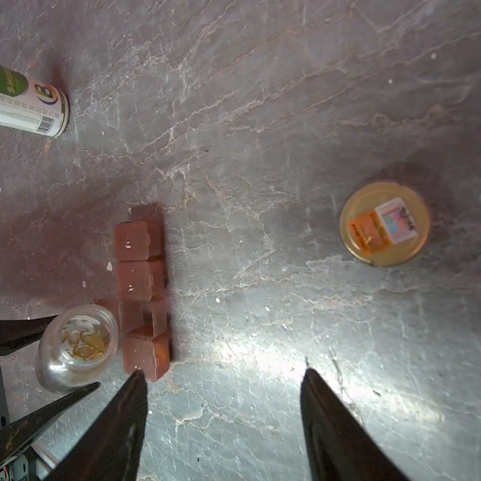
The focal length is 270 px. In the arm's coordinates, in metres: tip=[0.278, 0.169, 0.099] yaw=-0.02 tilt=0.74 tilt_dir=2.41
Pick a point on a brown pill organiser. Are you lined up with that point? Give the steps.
Brown pill organiser: at (142, 287)
Where the gripper would land if it went straight down: (298, 320)
Error right in the image: about -0.111 m
Error up in the image: about 0.012 m
Image right, in the arm's axes = (cos(yaw), sin(yaw)) = (cos(-0.02), sin(-0.02)) = (1.000, -0.020)
Image up, in the arm's axes = (-sin(yaw), cos(yaw)) = (0.020, 1.000)
Move = error right * image right + error up * image up = -0.111 * (1.000, -0.020) + 0.012 * (0.020, 1.000) = (-0.111, 0.014) m
New position = tip + move = (0.278, 0.169) + (-0.111, 0.014) = (0.167, 0.183) m
Length of the move = sqrt((-0.111)^2 + 0.014^2) = 0.112 m
Lined up (within 0.02 m)? 0.112 >= 0.02, so no
